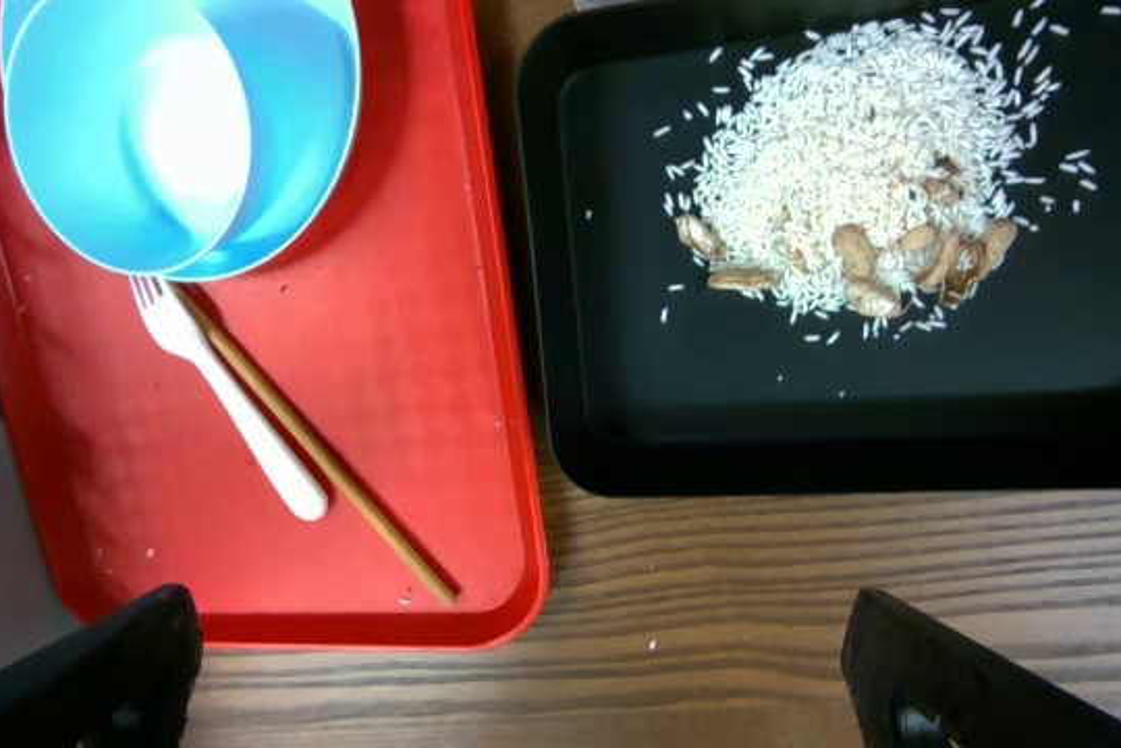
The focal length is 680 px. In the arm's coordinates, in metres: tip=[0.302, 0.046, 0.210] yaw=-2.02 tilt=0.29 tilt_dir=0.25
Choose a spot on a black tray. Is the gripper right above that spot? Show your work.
Black tray: pixel (1032, 397)
Going straight down, the gripper lands at: (615, 355)
Gap right in the picture ≈ 0.168 m
Gap up in the picture ≈ -0.010 m
Picture right, in the arm's axes = (cos(yaw), sin(yaw)) = (cos(-2.02), sin(-2.02)) = (-0.434, -0.901)
Picture up, in the arm's axes = (-sin(yaw), cos(yaw)) = (0.901, -0.434)
Move = gap right · picture right + gap up · picture up = 0.168 · (-0.434, -0.901) + (-0.010) · (0.901, -0.434) = (-0.082, -0.147) m
Target = tip + move = (0.302, 0.046) + (-0.082, -0.147) = (0.220, -0.101) m
Length of the move = √((-0.082)² + (-0.147)²) = 0.168 m
Lined up (within 0.02 m)? 0.168 ≥ 0.02, so no
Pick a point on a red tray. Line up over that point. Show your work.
Red tray: pixel (372, 318)
Going straight down, the gripper lands at: (615, 355)
Gap right in the picture ≈ -0.117 m
Gap up in the picture ≈ 0.012 m
Picture right, in the arm's axes = (cos(yaw), sin(yaw)) = (cos(-2.02), sin(-2.02)) = (-0.434, -0.901)
Picture up, in the arm's axes = (-sin(yaw), cos(yaw)) = (0.901, -0.434)
Move = gap right · picture right + gap up · picture up = -0.117 · (-0.434, -0.901) + 0.012 · (0.901, -0.434) = (0.062, 0.100) m
Target = tip + move = (0.302, 0.046) + (0.062, 0.100) = (0.364, 0.146) m
Length of the move = √(0.062² + 0.100²) = 0.118 m
Lined up to begin with (within 0.02 m)? 0.118 ≥ 0.02, so no
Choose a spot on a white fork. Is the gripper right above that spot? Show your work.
White fork: pixel (179, 335)
Going straight down, the gripper lands at: (615, 355)
Gap right in the picture ≈ -0.216 m
Gap up in the picture ≈ 0.001 m
Picture right, in the arm's axes = (cos(yaw), sin(yaw)) = (cos(-2.02), sin(-2.02)) = (-0.434, -0.901)
Picture up, in the arm's axes = (-sin(yaw), cos(yaw)) = (0.901, -0.434)
Move = gap right · picture right + gap up · picture up = -0.216 · (-0.434, -0.901) + 0.001 · (0.901, -0.434) = (0.095, 0.194) m
Target = tip + move = (0.302, 0.046) + (0.095, 0.194) = (0.397, 0.240) m
Length of the move = √(0.095² + 0.194²) = 0.216 m
Lined up (within 0.02 m)? 0.216 ≥ 0.02, so no
